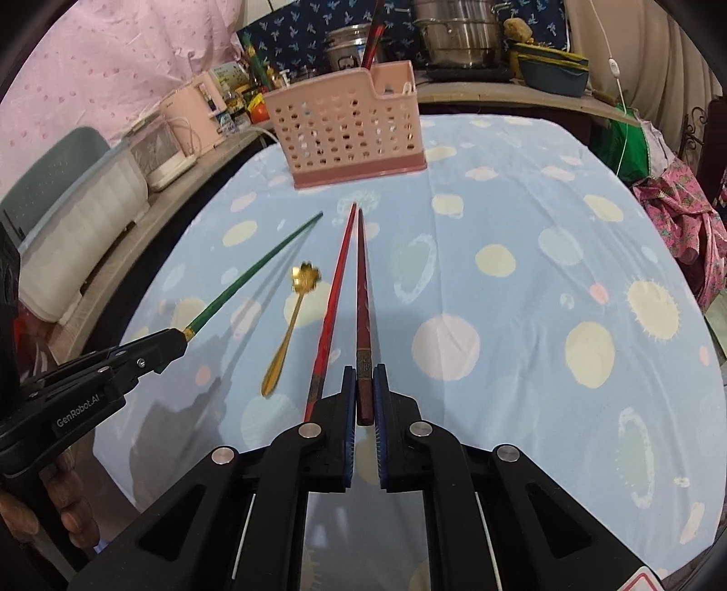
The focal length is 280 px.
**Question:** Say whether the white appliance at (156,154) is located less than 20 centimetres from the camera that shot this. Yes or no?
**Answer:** no

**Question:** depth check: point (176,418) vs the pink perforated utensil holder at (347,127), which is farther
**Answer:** pink perforated utensil holder at (347,127)

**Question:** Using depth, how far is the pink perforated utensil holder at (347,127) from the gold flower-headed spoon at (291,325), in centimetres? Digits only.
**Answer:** 24.3

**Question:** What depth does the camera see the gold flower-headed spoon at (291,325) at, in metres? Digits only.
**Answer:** 0.223

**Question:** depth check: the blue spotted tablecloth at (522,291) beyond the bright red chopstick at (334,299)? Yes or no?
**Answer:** no

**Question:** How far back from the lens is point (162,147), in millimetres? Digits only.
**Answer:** 522

